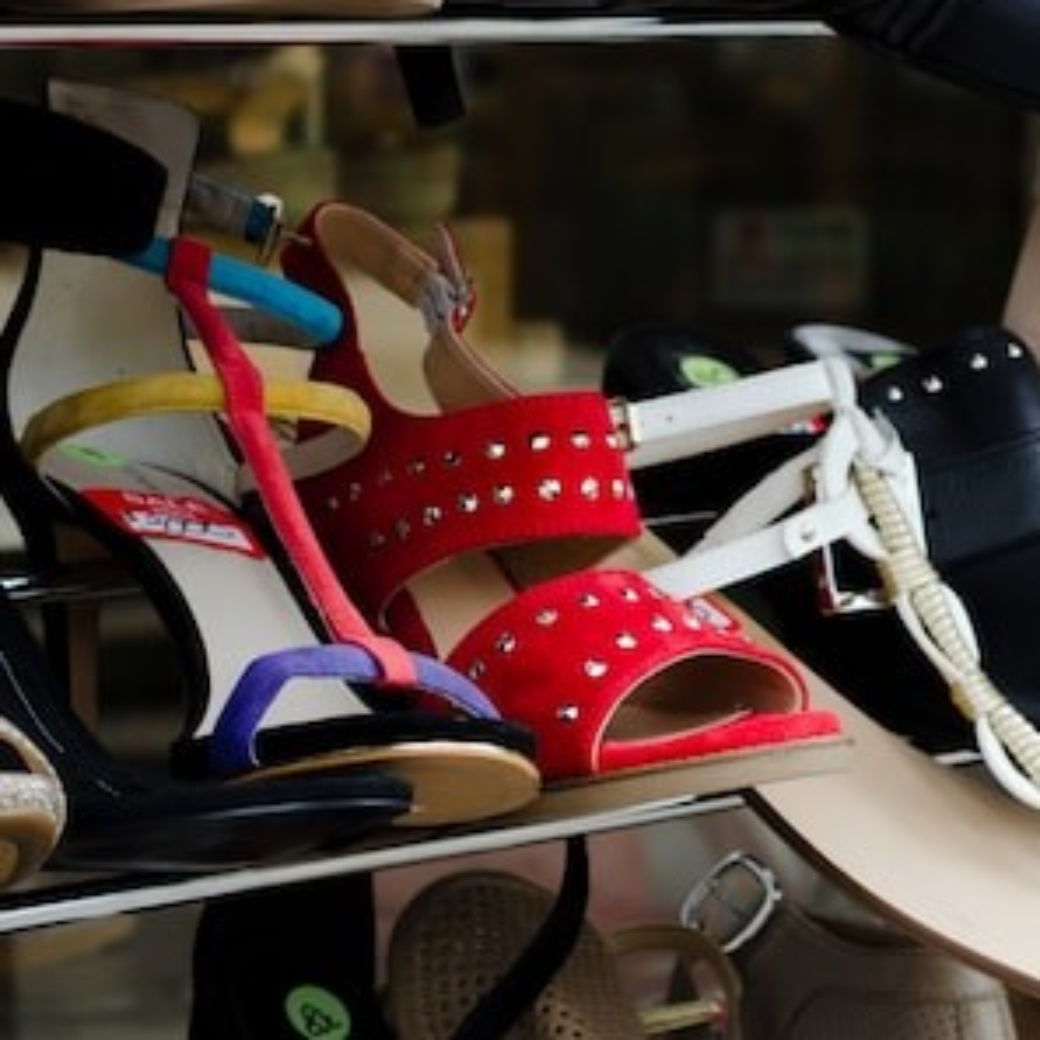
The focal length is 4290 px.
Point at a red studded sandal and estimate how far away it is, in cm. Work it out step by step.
Position in the image: (530, 548)
Endpoints: (285, 246), (726, 786)
Apparent span = sqrt((726 - 285)^2 + (786 - 246)^2) = 697 px
Physical span ≈ 19.0 cm
Depth = focal length * physical span / apparent span = 4290 * 19.0 / 697 = 116.9 cm
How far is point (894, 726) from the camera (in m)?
1.253
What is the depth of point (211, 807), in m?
1.017
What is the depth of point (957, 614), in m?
1.187
